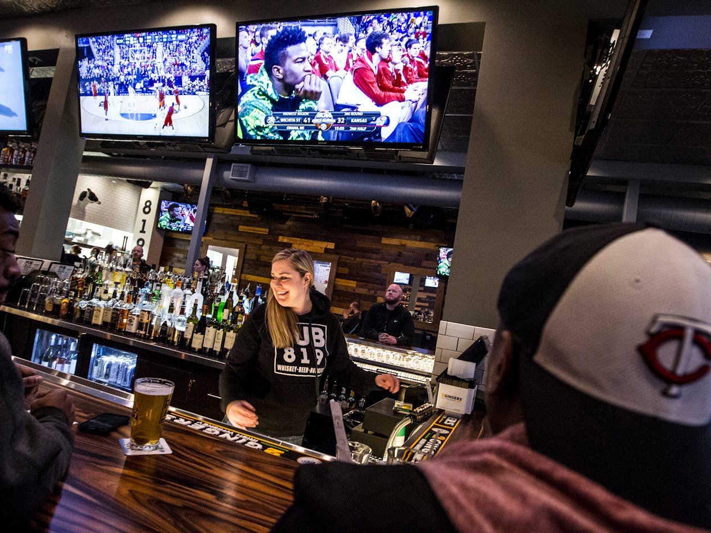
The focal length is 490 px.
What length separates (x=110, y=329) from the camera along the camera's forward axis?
398cm

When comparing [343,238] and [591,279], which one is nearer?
[591,279]

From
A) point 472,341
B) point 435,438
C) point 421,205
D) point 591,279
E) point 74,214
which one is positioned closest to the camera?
point 591,279

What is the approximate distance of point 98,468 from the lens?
3.56 feet

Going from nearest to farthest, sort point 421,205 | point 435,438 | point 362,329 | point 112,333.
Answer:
point 435,438
point 112,333
point 362,329
point 421,205

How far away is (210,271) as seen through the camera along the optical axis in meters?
6.12

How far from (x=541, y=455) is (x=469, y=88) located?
15.7ft

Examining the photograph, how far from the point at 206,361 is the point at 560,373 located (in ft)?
10.6

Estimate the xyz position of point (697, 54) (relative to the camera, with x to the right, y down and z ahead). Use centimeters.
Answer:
(258, -160, 370)

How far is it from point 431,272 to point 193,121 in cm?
587

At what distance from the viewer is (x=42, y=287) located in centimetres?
445

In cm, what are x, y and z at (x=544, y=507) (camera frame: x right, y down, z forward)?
(17, 21, 43)

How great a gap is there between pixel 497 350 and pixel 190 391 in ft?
10.8

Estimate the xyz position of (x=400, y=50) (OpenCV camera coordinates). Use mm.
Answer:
(293, -1406, 3193)

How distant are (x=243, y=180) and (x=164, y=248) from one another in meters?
4.50

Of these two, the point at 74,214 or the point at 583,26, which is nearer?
the point at 583,26

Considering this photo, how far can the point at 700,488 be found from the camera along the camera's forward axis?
1.40ft

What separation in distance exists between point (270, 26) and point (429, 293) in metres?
6.27

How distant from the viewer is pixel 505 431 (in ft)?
1.71

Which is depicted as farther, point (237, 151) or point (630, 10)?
point (237, 151)

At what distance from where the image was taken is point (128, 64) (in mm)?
4026

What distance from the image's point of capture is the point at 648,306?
44 centimetres

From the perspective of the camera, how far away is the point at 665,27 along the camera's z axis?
300 cm
